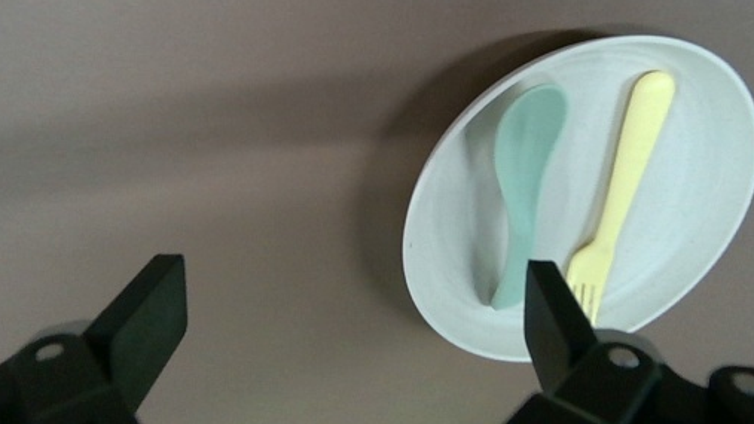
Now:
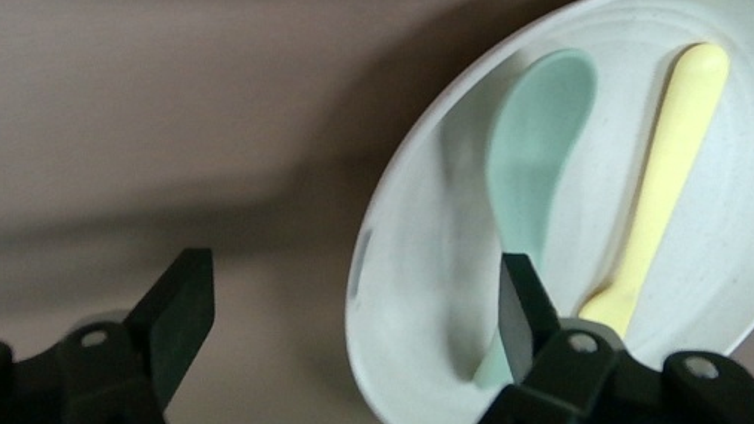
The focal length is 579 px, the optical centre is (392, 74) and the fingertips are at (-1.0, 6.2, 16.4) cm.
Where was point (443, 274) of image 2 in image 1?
[469, 227]
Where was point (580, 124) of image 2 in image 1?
[559, 131]
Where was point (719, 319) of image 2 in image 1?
[680, 268]
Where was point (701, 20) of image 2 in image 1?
[652, 56]
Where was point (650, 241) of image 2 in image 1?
[621, 211]
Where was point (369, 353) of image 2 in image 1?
[417, 277]
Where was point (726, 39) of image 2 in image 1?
[672, 68]
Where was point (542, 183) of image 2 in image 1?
[534, 171]
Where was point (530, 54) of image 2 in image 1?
[526, 82]
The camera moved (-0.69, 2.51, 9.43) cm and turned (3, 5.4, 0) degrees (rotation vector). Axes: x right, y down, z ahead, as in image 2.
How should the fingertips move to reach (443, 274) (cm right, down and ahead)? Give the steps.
In image 1: (469, 227)
Lens distortion: small
Without the rotation = (469, 227) rotated by (-3, -5.4, 0) degrees = (415, 259)
Shift in x = 415 − 443 = -28 px
Pixels from centre = 415 − 392 = 23 px
Depth = (focal length × move right − pixels from centre × move ahead) ÷ shift = (579 × (-0.69) − 23 × 9.43) ÷ (-28) = (-399.51 − 216.89) ÷ (-28) = -616.4 ÷ (-28) = 22.0 cm
Right of the camera = (x − centre x) × depth ÷ focal length = (443 − 392) × 22.0 ÷ 579 = 1.9 cm
Down from the camera = (y − centre y) × depth ÷ focal length = (274 − 74) × 22.0 ÷ 579 = 7.6 cm
Offset = (right, down, depth) − fingertips = (1.9, 7.6, 22.0) − (-1.0, 6.2, 16.4) = (2.9, 1.4, 5.6) cm
If I closed now, would that point be between the fingertips? no
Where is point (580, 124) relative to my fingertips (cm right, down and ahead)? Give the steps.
In image 1: (559, 131)
Lens distortion: small
Without the rotation = (559, 131) rotated by (-3, -5.4, 0) degrees = (502, 160)
Shift in x = 502 − 580 = -78 px
Pixels from centre = 502 − 392 = 110 px
Depth = (focal length × move right − pixels from centre × move ahead) ÷ shift = (579 × (-0.69) − 110 × 9.43) ÷ (-78) = (-399.51 − 1037.3) ÷ (-78) = -1436.81 ÷ (-78) = 18.4 cm
Right of the camera = (x − centre x) × depth ÷ focal length = (580 − 392) × 18.4 ÷ 579 = 6.0 cm
Down from the camera = (y − centre y) × depth ÷ focal length = (124 − 74) × 18.4 ÷ 579 = 1.6 cm
Offset = (right, down, depth) − fingertips = (6.0, 1.6, 18.4) − (-1.0, 6.2, 16.4) = (7.0, -4.6, 2.0) cm
If I closed now, would that point be between the fingertips? no
